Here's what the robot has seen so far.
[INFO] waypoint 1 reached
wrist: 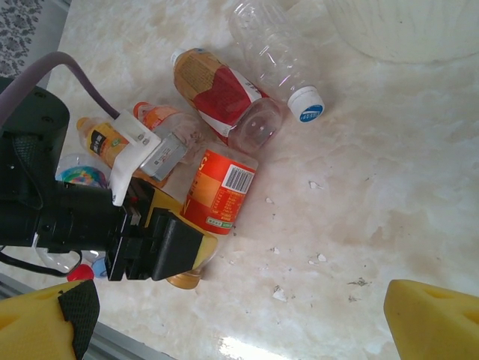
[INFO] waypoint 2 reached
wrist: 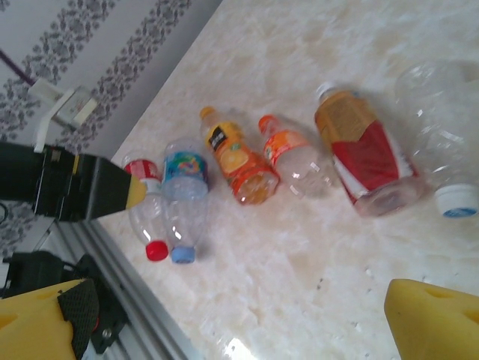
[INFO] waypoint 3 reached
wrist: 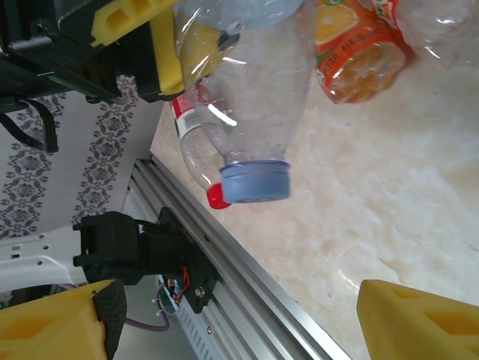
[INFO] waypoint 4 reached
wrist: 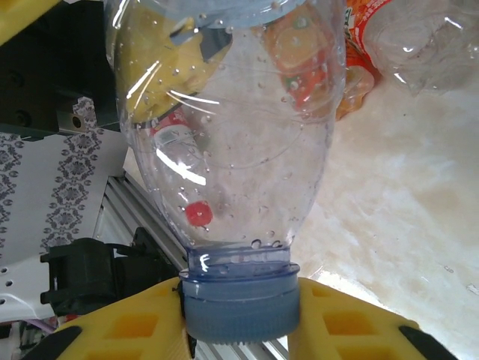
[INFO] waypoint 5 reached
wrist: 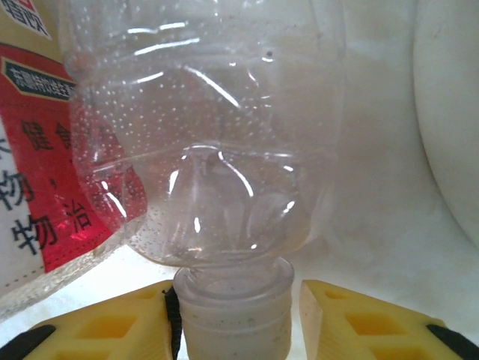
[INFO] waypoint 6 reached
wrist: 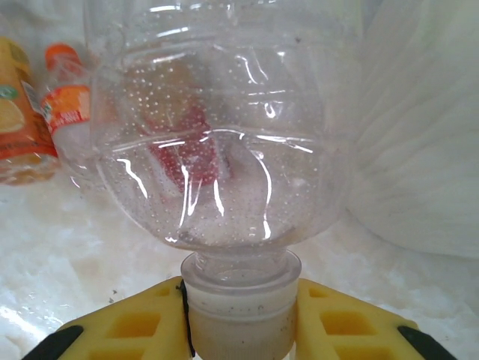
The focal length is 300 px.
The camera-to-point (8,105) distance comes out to 0.244 m.
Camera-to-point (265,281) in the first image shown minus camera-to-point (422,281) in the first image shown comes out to 0.068 m.
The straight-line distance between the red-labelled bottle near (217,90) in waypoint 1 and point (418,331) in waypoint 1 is 0.279 m.
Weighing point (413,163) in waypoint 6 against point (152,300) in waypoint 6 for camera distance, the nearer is point (152,300) in waypoint 6.
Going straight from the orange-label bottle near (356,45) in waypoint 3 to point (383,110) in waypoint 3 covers 0.066 m.
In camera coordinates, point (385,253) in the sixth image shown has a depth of 0.289 m.
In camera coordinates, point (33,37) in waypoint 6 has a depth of 0.321 m.
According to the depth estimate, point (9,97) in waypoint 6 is 0.247 m from the camera.
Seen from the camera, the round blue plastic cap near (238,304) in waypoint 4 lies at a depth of 0.073 m.
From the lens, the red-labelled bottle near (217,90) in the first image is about 0.310 m away.
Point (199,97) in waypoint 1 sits 0.323 m from the camera.
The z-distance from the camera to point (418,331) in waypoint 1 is 0.078 m.
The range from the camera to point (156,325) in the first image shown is 0.362 m.
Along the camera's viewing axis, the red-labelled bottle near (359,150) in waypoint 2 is 0.295 m out.
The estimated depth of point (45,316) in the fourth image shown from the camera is 0.324 m.
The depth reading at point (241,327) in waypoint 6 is 0.070 m.
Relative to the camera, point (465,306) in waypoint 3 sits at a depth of 0.071 m.
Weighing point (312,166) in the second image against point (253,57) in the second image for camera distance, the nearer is point (312,166) in the second image.
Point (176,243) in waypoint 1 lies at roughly 0.248 m from the camera.
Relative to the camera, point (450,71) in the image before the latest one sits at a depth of 0.082 m.
